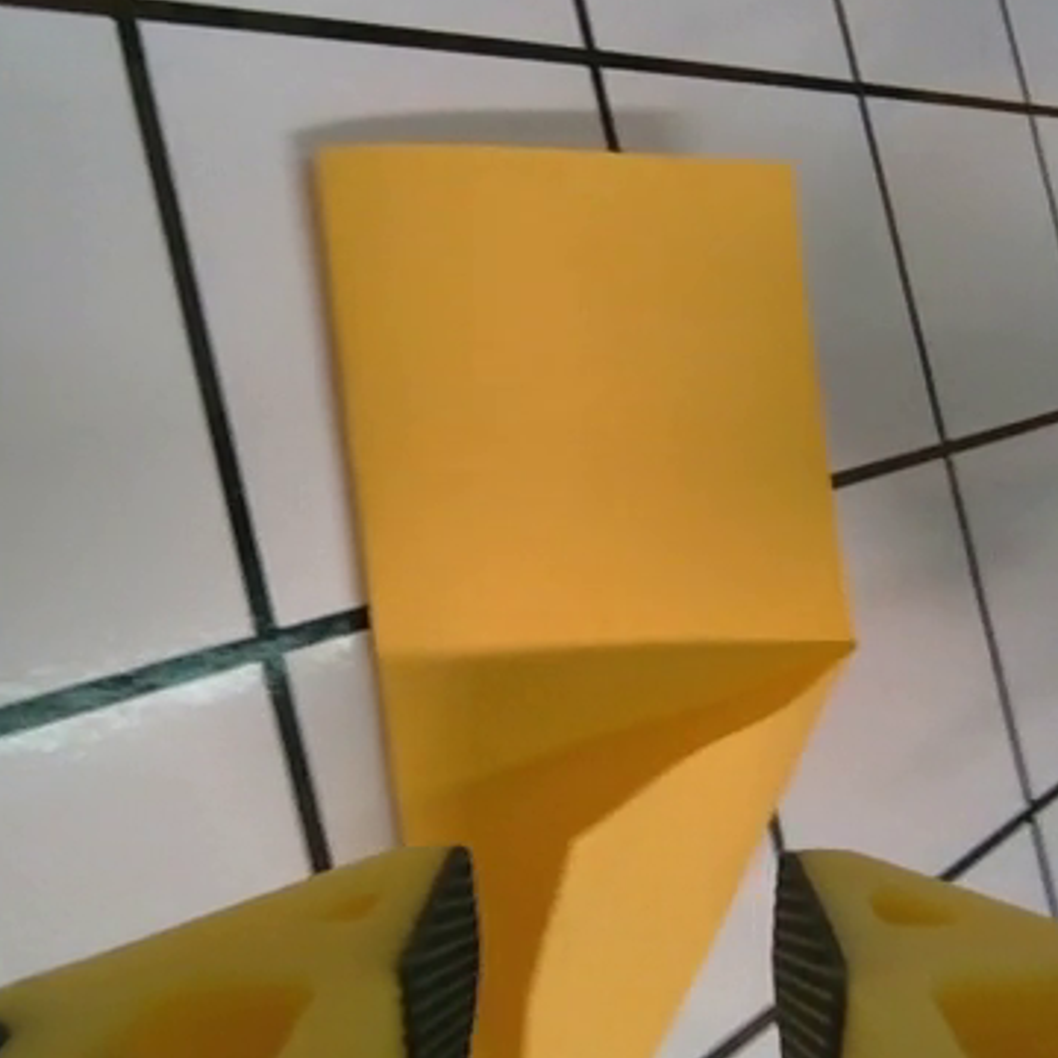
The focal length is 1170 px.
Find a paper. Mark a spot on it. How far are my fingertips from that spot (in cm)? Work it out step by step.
Where the fingertips would meet: at (626, 900), depth ≈ 9.4 cm
Paper: at (571, 330), depth ≈ 21.8 cm
Forward = object depth - fingertip depth = 21.8 - 9.4 = 12.4 cm
Right of the fingertips ≈ -0.8 cm
Down from the fingertips ≈ -6.1 cm
Total distance = √(forward² + right² + down²) = √(12.4² + (-0.8)² + (-6.1)²) = 13.8 cm
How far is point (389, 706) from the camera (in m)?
0.187
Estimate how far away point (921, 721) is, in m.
0.285
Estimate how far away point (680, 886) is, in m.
0.201
